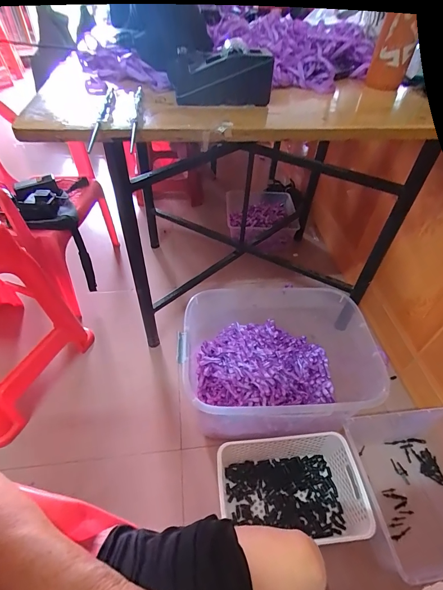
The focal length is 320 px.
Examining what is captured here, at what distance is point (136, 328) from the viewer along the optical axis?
1127mm

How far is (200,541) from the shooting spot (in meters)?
0.37

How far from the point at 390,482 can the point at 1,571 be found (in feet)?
2.75

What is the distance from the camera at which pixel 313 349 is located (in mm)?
1010

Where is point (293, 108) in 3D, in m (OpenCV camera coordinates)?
(0.129, -0.335, 0.569)

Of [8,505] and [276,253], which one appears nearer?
[8,505]

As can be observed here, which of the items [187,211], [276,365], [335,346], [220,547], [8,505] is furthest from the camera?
[187,211]

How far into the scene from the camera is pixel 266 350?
0.91 m

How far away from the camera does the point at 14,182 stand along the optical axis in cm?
101.7

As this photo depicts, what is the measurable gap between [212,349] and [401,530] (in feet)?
2.02

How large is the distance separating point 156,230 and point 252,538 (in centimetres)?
117.3

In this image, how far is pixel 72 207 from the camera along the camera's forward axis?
975 mm

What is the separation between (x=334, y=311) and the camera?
1.13 metres

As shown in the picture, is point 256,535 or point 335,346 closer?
point 256,535

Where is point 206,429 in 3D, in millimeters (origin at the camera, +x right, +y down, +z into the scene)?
(-40, 356, 844)

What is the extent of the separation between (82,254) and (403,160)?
104.2 centimetres

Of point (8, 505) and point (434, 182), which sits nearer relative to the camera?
point (8, 505)

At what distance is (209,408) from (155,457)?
283 millimetres

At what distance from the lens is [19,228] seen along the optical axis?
34.80 inches

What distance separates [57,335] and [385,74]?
0.97 metres

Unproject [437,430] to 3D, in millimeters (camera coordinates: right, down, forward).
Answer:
(564, 353, 828)

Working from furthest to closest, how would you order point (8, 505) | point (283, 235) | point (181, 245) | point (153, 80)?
point (181, 245) → point (283, 235) → point (153, 80) → point (8, 505)

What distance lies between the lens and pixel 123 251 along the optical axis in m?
1.39
